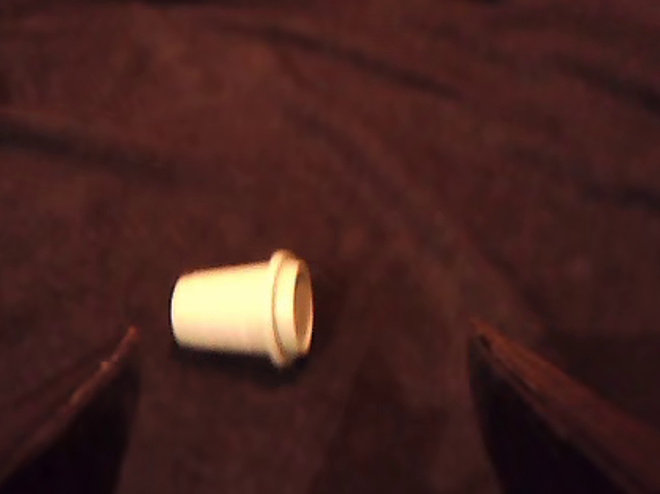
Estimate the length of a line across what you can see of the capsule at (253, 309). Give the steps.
Real size ≈ 4.9 cm
Edges: (169, 309), (312, 309)
Size in the image = 312 − 169 = 143 px
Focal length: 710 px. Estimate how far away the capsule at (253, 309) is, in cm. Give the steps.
Distance = focal length × real size / size in the image = 710 × 4.9 / 143 = 24.3 cm
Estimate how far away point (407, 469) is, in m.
0.211
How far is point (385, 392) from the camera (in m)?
0.231
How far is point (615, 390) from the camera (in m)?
0.227
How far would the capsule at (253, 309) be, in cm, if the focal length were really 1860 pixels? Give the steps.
Distance = focal length × real size / size in the image = 1860 × 4.9 / 143 = 63.7 cm
